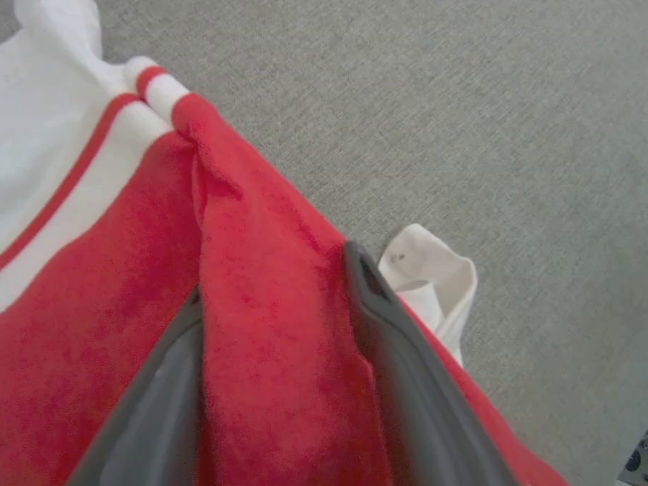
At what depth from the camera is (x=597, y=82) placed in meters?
0.20

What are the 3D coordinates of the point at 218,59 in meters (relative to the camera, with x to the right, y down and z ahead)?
(-0.042, -0.073, 0.134)

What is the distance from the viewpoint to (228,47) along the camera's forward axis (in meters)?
0.14

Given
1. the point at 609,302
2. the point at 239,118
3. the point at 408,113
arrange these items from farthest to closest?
the point at 609,302, the point at 408,113, the point at 239,118

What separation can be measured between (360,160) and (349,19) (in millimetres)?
66

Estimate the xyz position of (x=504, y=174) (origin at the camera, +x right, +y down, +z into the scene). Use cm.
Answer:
(8.1, -3.2, 17.1)

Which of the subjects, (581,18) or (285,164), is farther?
(581,18)

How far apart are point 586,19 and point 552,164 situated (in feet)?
0.32

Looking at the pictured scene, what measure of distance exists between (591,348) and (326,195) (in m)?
0.15

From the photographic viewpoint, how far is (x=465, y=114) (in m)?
0.17

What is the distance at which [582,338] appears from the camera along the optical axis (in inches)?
7.04

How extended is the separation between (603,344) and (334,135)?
0.533ft

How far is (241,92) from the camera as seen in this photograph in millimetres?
135

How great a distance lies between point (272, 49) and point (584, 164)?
0.16 metres

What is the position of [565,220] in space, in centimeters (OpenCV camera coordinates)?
(11.4, -1.1, 18.0)

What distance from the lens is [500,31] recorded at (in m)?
0.18

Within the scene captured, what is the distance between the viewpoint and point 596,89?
7.82 inches

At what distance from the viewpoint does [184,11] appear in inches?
5.21

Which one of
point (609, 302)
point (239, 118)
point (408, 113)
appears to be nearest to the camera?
point (239, 118)

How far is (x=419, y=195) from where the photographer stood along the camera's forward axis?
154 millimetres

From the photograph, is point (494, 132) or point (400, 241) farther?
point (494, 132)

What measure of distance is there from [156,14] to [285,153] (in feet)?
0.25

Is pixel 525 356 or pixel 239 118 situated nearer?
pixel 239 118
